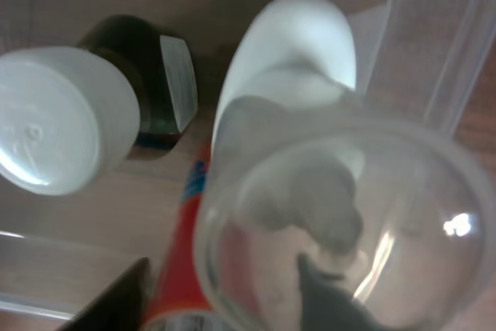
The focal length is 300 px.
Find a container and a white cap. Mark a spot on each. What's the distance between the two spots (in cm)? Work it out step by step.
Container: at (26, 253), depth: about 22.0 cm
White cap: at (54, 107), depth: about 5.6 cm
Difference across the image: about 13.3 cm
Depth difference = 22.0 - 5.6 = 16.4 cm
Total distance = sqrt(difference across the image^2 + depth difference^2) = sqrt(13.3^2 + 16.4^2) = 21.1 cm
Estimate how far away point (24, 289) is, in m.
0.233
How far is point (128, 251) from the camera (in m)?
0.212
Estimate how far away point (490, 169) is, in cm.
17.1
